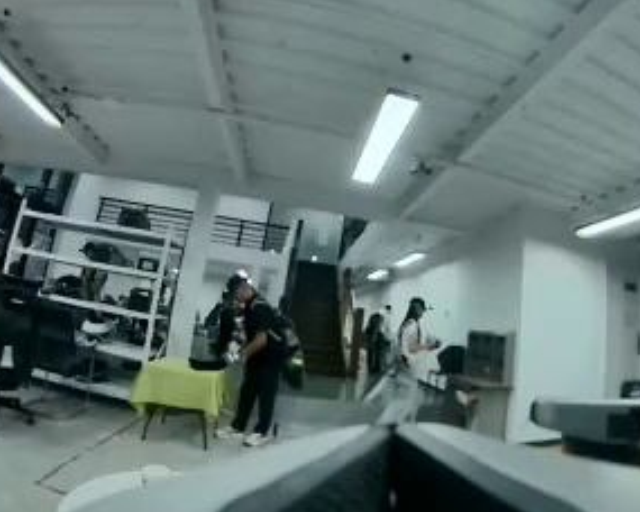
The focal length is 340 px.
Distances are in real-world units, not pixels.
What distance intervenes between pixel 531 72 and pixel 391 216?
2.793m

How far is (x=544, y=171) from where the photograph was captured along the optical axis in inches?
114.73

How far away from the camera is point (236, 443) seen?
293.6 centimetres

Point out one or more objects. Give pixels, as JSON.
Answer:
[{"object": "table", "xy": [120, 483]}]

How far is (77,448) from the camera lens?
211.9 centimetres

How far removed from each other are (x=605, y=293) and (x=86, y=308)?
647.1 centimetres

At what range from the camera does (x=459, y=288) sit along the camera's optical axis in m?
4.755

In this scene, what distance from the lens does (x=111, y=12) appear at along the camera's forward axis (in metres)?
1.915

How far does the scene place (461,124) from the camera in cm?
258.6

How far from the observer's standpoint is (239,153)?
3.533 metres

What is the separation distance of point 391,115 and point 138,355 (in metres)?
3.305

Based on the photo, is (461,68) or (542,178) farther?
(542,178)

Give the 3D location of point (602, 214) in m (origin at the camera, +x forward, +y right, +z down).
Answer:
(3.061, 3.210, -0.501)

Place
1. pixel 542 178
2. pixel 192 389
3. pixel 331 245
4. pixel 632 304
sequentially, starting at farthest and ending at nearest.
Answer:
1. pixel 331 245
2. pixel 632 304
3. pixel 542 178
4. pixel 192 389

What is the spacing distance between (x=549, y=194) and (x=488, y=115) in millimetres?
1742

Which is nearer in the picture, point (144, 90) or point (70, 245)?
point (144, 90)

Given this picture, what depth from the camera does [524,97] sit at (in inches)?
71.34

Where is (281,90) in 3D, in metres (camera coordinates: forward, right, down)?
(2.618, -0.334, -1.336)
